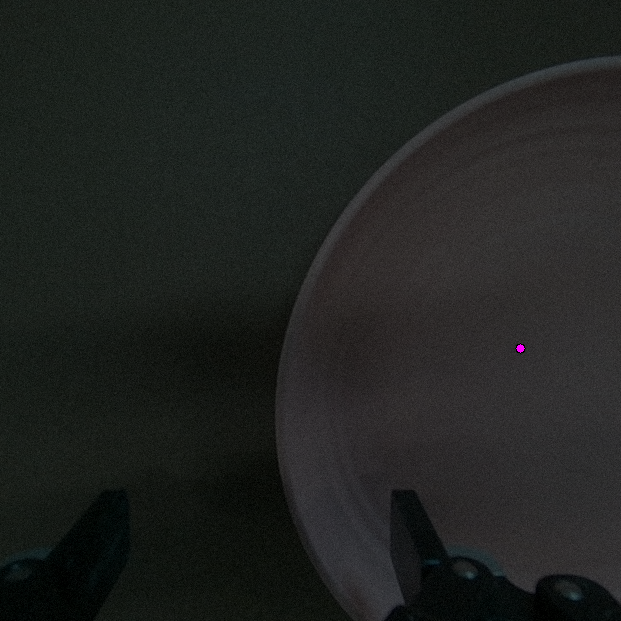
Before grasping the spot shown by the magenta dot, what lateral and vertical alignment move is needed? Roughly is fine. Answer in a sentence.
The alignment correction needed for the spot shown by the magenta dot in the tool frame is 0.09 m to the right and 0.05 m up.
